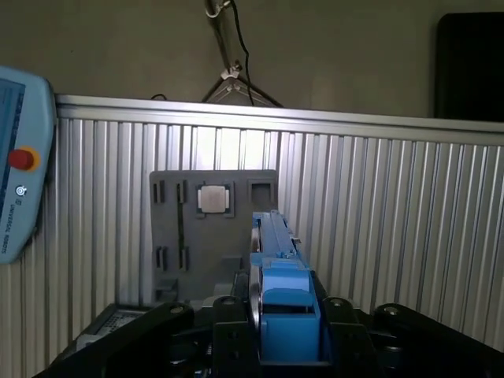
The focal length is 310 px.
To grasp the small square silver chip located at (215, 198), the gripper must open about 2.0 in.
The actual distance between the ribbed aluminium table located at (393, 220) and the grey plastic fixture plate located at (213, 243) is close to 11.9 in.
